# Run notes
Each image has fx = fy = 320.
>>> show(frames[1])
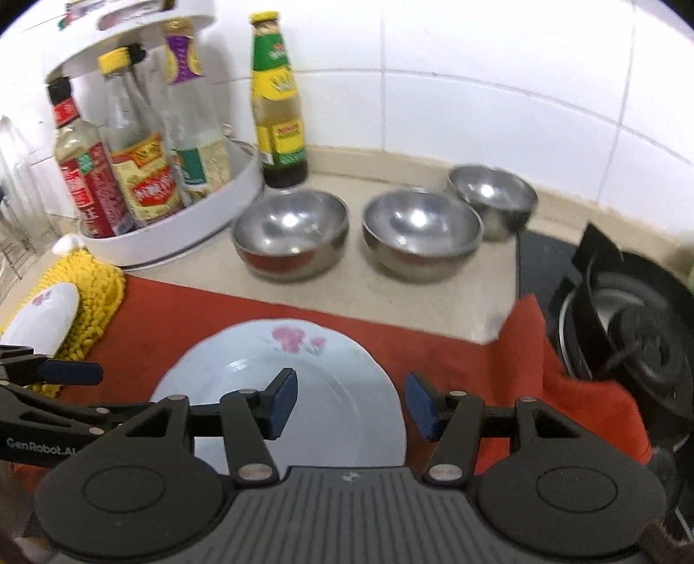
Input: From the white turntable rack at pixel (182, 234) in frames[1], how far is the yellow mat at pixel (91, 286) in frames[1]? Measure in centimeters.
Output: 13.7 centimeters
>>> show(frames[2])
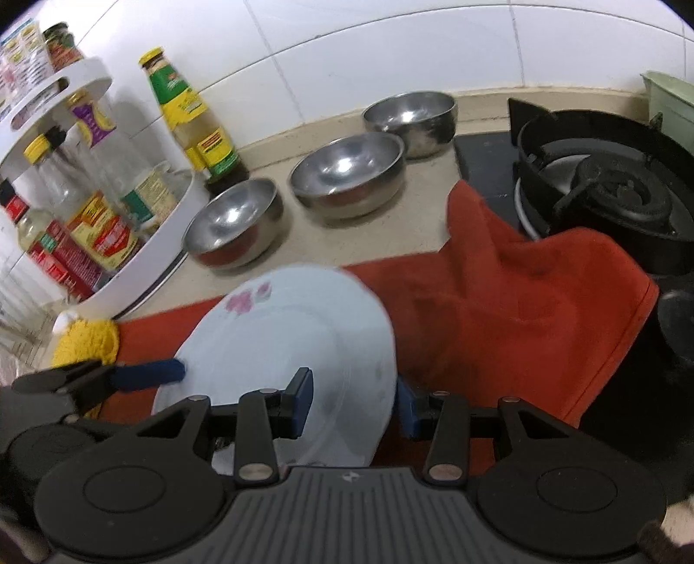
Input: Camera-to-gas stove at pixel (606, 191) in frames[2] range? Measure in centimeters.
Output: 19.1 centimeters
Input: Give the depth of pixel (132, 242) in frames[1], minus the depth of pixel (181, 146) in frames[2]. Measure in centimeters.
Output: -8.4 centimeters
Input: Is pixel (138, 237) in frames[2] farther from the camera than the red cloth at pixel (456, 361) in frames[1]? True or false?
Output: True
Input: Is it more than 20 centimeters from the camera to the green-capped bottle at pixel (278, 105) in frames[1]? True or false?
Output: True
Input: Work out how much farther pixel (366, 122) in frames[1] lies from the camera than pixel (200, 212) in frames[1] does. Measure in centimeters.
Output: 8.5 centimeters
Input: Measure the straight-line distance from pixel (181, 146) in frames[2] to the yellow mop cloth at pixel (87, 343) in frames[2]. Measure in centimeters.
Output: 30.8 centimeters
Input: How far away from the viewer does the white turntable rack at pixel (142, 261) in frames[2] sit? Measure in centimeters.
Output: 33.2 centimeters
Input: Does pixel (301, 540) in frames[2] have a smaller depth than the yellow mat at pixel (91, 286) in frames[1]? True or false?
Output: True
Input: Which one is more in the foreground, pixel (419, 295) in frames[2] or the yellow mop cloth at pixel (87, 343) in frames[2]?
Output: Pixel (419, 295) in frames[2]
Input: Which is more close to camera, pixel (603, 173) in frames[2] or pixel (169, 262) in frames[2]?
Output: Pixel (603, 173) in frames[2]
